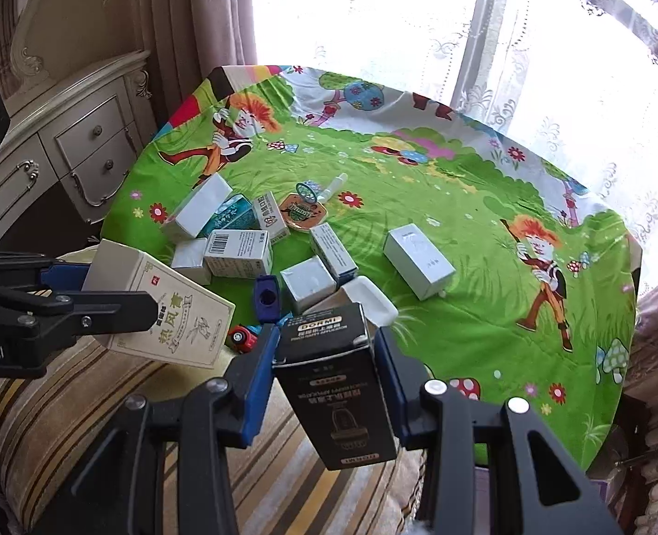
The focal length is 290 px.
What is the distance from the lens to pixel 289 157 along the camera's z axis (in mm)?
478

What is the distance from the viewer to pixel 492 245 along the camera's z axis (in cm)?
38.7

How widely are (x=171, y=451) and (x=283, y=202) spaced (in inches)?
12.94

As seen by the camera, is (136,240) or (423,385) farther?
(136,240)

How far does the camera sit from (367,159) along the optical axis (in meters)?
0.493

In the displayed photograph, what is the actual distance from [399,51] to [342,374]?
2.561ft

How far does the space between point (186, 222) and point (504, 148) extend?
2.148ft

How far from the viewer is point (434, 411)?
69mm

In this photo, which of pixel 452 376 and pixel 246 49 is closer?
pixel 452 376

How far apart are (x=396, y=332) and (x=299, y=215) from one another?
19.4cm

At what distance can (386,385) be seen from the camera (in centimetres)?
9.1

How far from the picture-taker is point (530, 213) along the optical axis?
1.490ft

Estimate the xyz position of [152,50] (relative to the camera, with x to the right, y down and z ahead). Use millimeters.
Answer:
(-475, -573, 482)

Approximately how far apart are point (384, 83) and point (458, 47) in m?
0.235

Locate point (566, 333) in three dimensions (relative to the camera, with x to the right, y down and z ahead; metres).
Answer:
(0.345, 0.099, 0.299)

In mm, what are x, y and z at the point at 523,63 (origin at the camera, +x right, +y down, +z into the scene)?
(458, -470, 415)

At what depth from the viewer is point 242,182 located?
42.8 centimetres

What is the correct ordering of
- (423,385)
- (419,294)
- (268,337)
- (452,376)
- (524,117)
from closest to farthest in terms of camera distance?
(423,385)
(268,337)
(452,376)
(419,294)
(524,117)

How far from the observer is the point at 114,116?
0.520 meters

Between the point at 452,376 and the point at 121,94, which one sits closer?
the point at 452,376

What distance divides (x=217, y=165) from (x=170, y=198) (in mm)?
111

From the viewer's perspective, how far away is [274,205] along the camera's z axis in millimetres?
364

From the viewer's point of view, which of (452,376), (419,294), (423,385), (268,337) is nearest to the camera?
(423,385)
